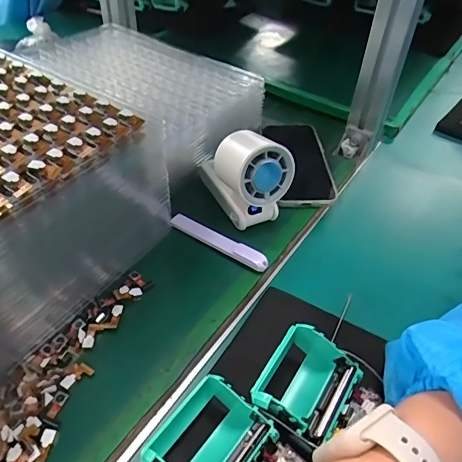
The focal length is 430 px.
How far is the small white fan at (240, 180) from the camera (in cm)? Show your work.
Opposite edges: (223, 139), (277, 216)
Physical size ≈ 9.7 cm
Apparent size = sqrt((277 - 223)^2 + (216 - 139)^2) = 94 px
Distance from the camera = focal length * physical size / apparent size = 430 * 9.7 / 94 = 44.4 cm
